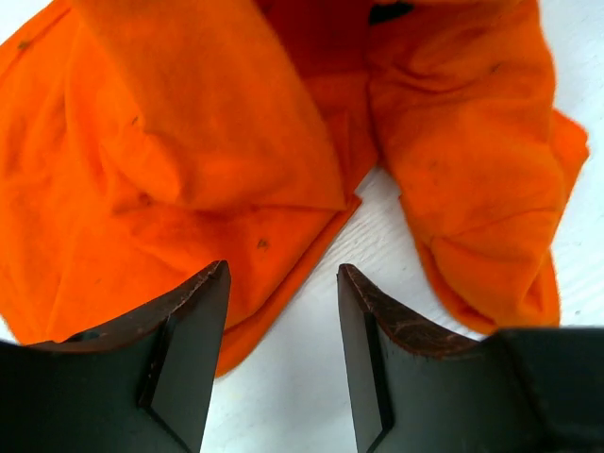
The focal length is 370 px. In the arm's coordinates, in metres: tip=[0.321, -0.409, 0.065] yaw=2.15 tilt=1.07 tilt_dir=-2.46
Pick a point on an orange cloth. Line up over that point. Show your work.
Orange cloth: at (195, 103)
Going straight down, the gripper lands at: (300, 277)
Gap right in the picture ≈ -0.034 m
Gap up in the picture ≈ 0.069 m
Picture right, in the arm's axes = (cos(yaw), sin(yaw)) = (cos(2.15), sin(2.15)) = (-0.547, 0.837)
Picture up, in the arm's axes = (-sin(yaw), cos(yaw)) = (-0.837, -0.547)
Move = gap right × picture right + gap up × picture up = -0.034 × (-0.547, 0.837) + 0.069 × (-0.837, -0.547) = (-0.039, -0.066) m
Target = tip + move = (0.321, -0.409) + (-0.039, -0.066) = (0.282, -0.475) m
Length of the move = √((-0.039)² + (-0.066)²) = 0.077 m
Lined up before moving (within 0.02 m)? 0.077 ≥ 0.02, so no
